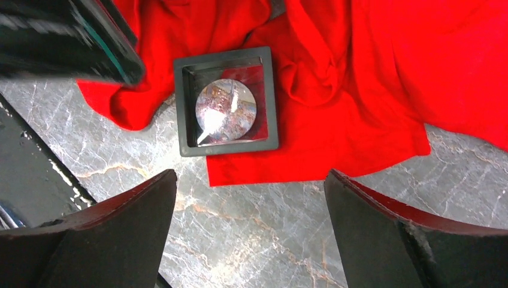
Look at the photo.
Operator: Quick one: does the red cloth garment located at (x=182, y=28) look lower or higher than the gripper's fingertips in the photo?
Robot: Higher.
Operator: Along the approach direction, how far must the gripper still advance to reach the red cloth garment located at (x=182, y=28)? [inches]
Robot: Approx. 3.9 inches.
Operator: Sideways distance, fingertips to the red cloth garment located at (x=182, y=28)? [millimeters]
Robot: 48 millimeters to the left.
